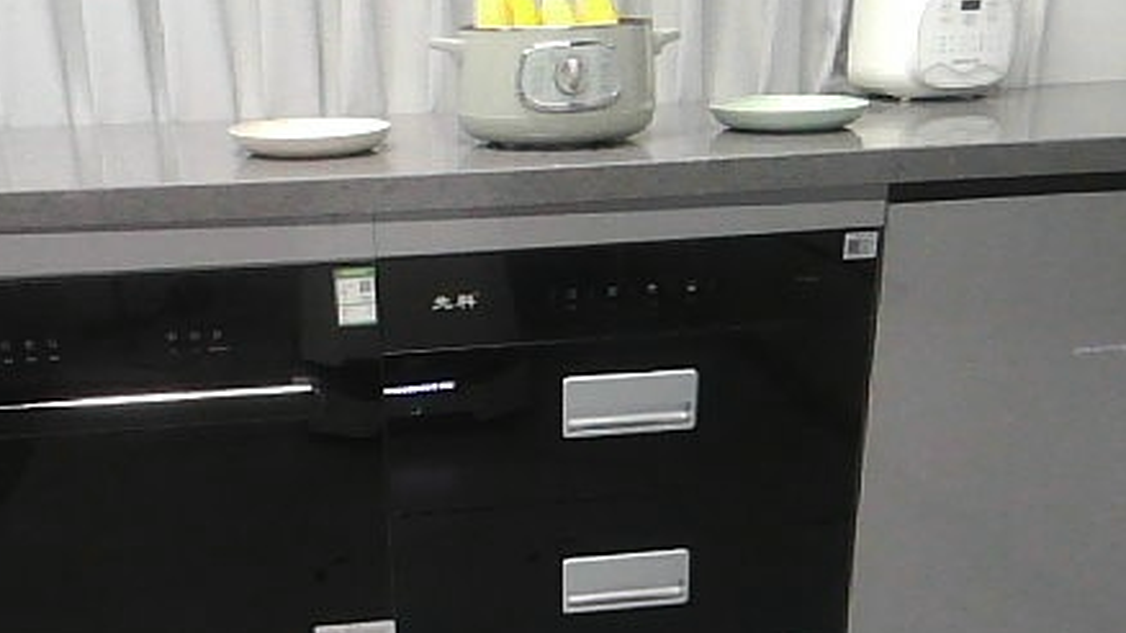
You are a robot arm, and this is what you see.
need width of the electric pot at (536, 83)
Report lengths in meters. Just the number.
0.13
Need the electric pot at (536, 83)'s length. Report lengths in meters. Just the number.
0.23
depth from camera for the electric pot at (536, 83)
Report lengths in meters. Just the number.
1.46
